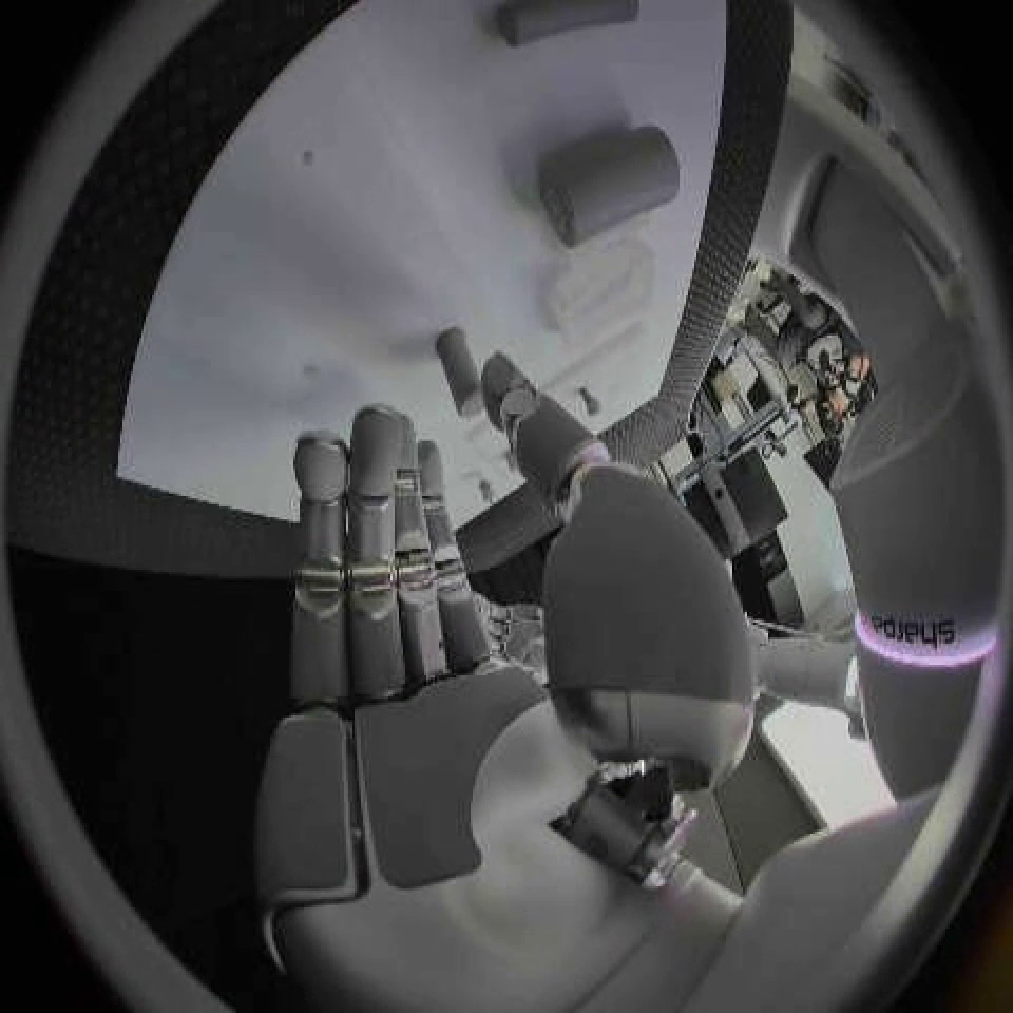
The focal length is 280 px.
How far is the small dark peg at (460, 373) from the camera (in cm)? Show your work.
True size ≈ 4.2 cm
Edge pixels: (445, 329), (476, 417)
Size in the image = √((476 − 445)² + (417 − 329)²) = 93 px
Distance = focal length × true size ÷ size in the image = 280 × 4.2 ÷ 93 = 12.6 cm
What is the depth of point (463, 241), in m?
0.103
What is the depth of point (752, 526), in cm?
101.8
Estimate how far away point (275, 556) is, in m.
0.238
